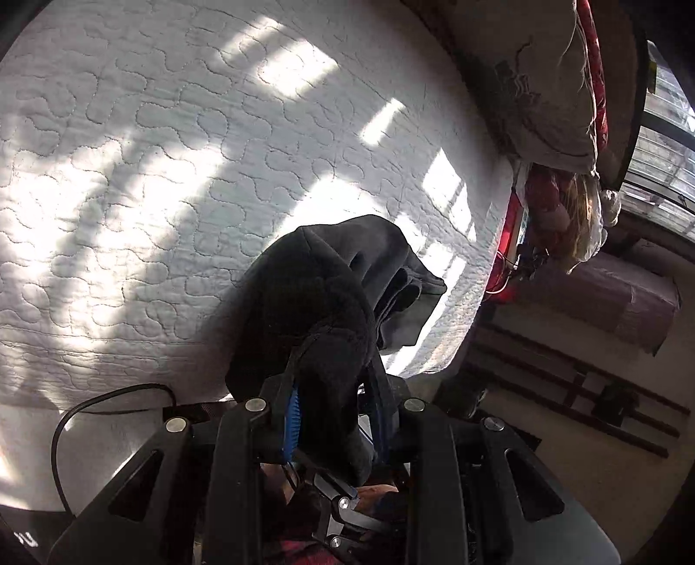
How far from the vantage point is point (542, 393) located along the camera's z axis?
171.1cm

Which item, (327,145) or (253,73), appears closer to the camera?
(253,73)

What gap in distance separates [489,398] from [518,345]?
564 mm

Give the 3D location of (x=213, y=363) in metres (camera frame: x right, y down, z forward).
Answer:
(-0.101, 0.064, 0.202)

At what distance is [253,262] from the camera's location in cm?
19.9

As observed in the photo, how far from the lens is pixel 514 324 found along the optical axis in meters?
1.971

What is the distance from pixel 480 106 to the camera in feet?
1.239

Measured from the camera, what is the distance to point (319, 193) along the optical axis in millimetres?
220

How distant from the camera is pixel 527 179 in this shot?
2.528ft

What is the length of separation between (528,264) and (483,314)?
5.232 ft

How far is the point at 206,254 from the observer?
17.2 centimetres

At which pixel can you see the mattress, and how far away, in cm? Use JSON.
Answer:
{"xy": [174, 174], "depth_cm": 13.9}

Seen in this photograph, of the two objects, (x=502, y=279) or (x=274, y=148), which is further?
(x=502, y=279)

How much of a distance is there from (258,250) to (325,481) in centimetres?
17.4

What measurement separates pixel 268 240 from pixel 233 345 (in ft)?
0.295

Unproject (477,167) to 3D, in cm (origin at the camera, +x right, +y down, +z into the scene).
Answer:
(27.1, -22.7, 42.6)

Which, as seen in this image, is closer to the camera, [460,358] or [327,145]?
[327,145]

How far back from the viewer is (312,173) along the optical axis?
0.209 meters
